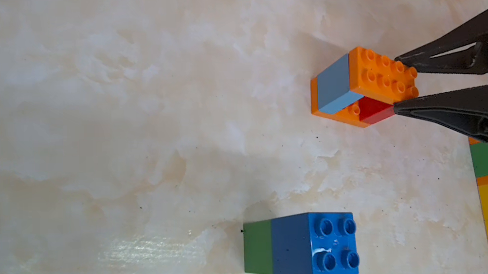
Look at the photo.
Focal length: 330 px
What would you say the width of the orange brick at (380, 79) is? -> Roughly 34 mm
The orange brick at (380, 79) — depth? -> Roughly 249 mm
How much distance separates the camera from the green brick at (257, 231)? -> Roughly 216 mm
